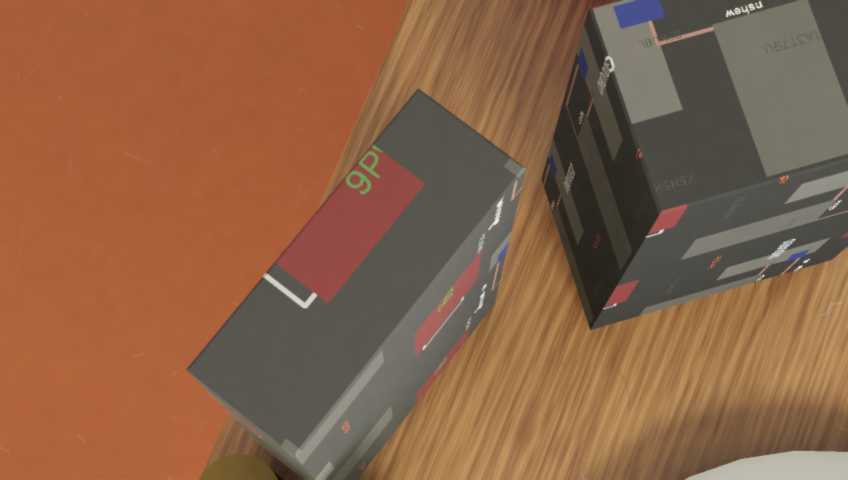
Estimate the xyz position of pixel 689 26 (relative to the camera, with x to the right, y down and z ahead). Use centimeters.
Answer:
(7.4, -6.0, 42.6)

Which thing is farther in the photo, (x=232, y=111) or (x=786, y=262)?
(x=232, y=111)

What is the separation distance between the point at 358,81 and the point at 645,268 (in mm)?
1095

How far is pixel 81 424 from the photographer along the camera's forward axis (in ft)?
4.851

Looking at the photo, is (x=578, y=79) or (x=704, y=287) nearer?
(x=578, y=79)

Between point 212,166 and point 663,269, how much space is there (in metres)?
1.083

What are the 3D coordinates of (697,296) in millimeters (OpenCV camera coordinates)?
(104, 22, 582)

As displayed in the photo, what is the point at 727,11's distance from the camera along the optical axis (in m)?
0.428

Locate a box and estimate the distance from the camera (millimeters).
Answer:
(700, 149), 418 millimeters

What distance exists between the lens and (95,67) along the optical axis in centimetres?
156.4

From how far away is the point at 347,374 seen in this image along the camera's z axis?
0.392 meters

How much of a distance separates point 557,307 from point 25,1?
1129 mm

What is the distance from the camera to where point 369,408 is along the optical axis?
45.5 cm

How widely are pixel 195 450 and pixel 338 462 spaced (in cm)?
102.1

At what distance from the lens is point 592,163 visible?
1.598ft

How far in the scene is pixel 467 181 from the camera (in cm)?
40.4

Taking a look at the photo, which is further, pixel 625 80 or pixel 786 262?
pixel 786 262

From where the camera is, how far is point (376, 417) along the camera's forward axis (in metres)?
0.488
